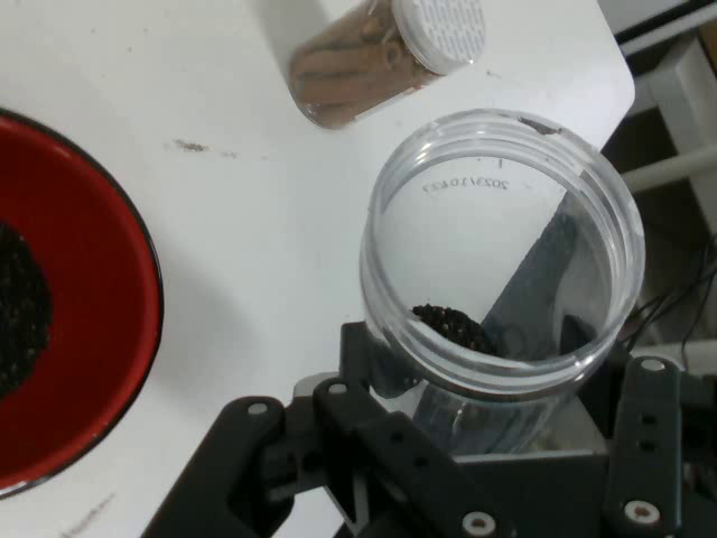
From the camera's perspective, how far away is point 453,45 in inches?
15.21

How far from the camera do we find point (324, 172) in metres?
0.46

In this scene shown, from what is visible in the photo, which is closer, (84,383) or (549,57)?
(84,383)

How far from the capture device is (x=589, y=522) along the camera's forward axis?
101mm

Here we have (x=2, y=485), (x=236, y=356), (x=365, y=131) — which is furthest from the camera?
(x=365, y=131)

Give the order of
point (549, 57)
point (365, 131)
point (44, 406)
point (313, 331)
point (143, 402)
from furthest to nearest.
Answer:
point (549, 57), point (365, 131), point (313, 331), point (143, 402), point (44, 406)

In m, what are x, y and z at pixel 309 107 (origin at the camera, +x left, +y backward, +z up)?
(0.033, -0.454, 0.108)

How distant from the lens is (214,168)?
0.41 meters

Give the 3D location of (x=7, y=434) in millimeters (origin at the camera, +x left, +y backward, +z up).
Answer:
(144, -279, -68)

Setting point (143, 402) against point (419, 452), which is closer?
point (419, 452)

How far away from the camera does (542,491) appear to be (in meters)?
0.11

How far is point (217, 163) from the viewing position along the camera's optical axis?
0.41 metres

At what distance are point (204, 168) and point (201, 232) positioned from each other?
0.04 meters

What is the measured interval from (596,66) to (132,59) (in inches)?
21.55

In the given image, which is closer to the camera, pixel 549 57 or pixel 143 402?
pixel 143 402

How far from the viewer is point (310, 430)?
0.14 meters

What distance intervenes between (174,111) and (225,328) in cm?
13.0

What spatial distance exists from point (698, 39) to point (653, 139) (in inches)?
7.24

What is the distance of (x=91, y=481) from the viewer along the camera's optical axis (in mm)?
331

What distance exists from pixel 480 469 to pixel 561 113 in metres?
0.63

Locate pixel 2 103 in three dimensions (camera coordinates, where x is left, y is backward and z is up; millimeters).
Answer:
(174, -333, 81)

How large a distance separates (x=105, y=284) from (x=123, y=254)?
0.02 m

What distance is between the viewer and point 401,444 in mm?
112
